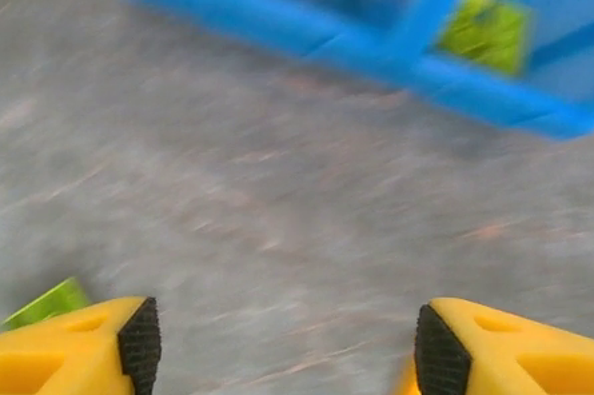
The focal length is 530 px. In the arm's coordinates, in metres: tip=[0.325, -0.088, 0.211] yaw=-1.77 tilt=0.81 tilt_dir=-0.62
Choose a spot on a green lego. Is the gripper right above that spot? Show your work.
Green lego: at (67, 295)
Going straight down, the gripper lands at: (141, 292)
Error right in the image ≈ -0.037 m
Error up in the image ≈ 0.000 m
Image right, in the arm's axes = (cos(yaw), sin(yaw)) = (cos(-1.77), sin(-1.77)) = (-0.198, -0.980)
Image up, in the arm's axes = (-sin(yaw), cos(yaw)) = (0.980, -0.198)
Move = error right × image right + error up × image up = -0.037 × (-0.198, -0.980) + 0.000 × (0.980, -0.198) = (0.007, 0.036) m
New position = tip + move = (0.325, -0.088) + (0.007, 0.036) = (0.332, -0.052) m
Distance to move = √(0.007² + 0.036²) = 0.037 m
Lined up (within 0.02 m)? 0.037 ≥ 0.02, so no
